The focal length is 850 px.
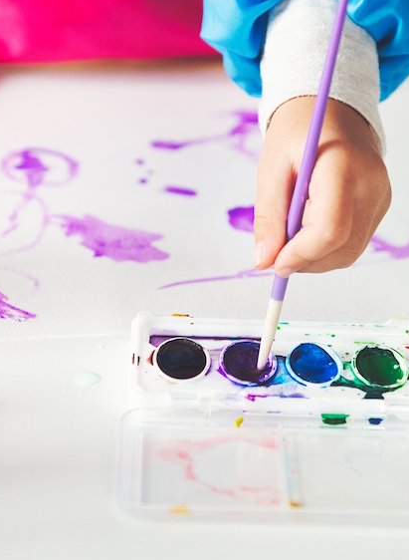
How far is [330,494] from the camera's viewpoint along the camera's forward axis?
36cm

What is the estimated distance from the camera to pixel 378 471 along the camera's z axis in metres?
0.37

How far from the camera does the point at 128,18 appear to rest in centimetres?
62

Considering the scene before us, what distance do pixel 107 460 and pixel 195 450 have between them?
0.04 meters

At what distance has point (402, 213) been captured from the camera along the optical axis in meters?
0.53

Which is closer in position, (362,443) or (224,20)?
(362,443)

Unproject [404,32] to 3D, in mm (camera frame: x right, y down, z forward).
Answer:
(108, -134, 454)

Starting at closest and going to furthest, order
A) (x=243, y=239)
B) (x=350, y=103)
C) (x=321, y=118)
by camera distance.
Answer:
(x=321, y=118)
(x=350, y=103)
(x=243, y=239)

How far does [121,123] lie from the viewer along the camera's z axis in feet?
1.95

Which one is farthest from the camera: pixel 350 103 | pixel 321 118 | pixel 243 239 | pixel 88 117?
pixel 88 117

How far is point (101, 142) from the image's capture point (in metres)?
0.57

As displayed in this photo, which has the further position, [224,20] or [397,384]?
[224,20]

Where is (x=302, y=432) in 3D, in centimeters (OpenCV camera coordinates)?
(4, 7, 38)

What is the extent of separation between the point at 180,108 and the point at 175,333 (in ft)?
0.82

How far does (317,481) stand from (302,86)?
196 mm

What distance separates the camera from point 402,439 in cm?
38

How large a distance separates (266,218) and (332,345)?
0.24 ft

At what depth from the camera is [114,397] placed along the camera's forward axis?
402 mm

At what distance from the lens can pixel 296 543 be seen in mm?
343

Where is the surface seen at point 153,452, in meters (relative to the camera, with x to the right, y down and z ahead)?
(-0.02, 0.08, 0.37)

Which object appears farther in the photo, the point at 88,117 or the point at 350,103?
the point at 88,117

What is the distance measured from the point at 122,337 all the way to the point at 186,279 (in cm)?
6

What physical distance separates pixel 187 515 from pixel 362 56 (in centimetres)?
25
